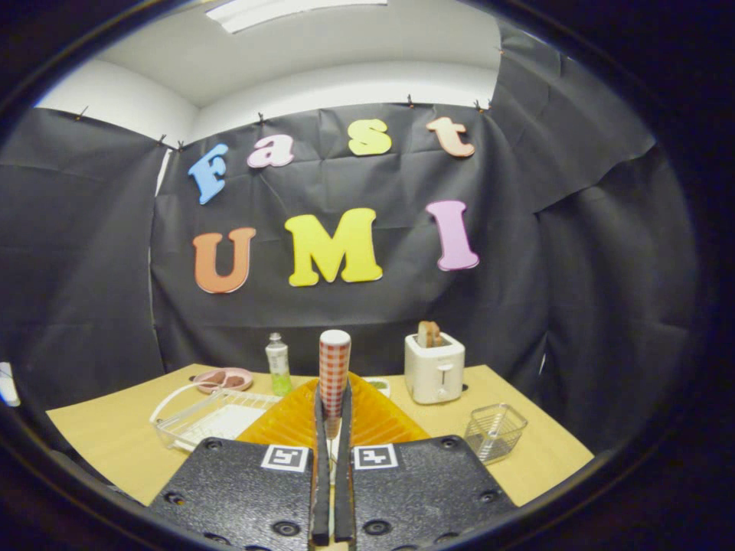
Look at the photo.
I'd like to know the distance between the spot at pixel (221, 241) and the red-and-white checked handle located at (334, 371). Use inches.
41.1 inches
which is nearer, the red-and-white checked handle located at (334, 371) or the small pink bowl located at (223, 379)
the red-and-white checked handle
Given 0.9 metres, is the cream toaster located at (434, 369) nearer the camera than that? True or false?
true
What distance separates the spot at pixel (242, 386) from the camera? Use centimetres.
60.9 centimetres
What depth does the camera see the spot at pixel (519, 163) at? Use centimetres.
86.6 centimetres
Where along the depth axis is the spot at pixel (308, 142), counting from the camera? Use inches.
38.5 inches
